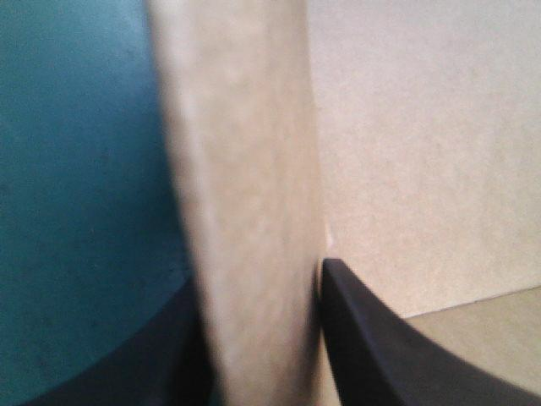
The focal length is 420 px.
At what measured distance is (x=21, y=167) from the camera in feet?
0.508

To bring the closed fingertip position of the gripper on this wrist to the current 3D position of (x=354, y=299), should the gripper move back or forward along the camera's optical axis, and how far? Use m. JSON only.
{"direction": "back", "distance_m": 0.028}

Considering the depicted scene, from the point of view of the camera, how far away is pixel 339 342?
0.325 ft

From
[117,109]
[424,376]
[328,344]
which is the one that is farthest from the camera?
[117,109]

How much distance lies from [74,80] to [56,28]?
18 millimetres

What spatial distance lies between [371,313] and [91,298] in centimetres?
12.6

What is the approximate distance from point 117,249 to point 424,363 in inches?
5.13

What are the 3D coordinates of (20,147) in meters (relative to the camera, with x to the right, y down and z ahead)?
(-0.089, -0.013, 0.153)

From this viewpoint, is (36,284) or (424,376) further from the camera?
(36,284)

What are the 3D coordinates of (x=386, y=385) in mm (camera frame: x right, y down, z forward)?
(18, 30, 63)

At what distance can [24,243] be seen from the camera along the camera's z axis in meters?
0.161

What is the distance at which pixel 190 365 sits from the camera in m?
0.082

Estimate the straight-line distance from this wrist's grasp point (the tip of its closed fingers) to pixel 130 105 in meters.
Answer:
0.088

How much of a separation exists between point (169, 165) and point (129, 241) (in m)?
0.035

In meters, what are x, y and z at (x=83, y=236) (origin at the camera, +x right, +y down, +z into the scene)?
(-0.072, 0.021, 0.164)

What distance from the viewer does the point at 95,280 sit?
0.553 feet

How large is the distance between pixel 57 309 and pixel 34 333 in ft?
0.045

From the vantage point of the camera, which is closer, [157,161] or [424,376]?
[424,376]

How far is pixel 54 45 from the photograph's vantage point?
0.486 feet

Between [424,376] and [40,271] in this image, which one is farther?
[40,271]

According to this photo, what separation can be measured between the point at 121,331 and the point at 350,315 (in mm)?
122

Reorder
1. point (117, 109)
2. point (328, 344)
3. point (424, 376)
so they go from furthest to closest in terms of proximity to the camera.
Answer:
point (117, 109) → point (328, 344) → point (424, 376)

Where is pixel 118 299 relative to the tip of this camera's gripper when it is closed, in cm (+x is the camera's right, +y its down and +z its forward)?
(-6.2, 1.6, 5.2)

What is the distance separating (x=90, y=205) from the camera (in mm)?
162

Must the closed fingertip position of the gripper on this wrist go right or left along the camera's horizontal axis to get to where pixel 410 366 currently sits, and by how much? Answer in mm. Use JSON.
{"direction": "right", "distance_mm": 21}

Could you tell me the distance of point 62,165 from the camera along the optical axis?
0.157 meters

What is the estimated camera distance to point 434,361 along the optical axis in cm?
6.9
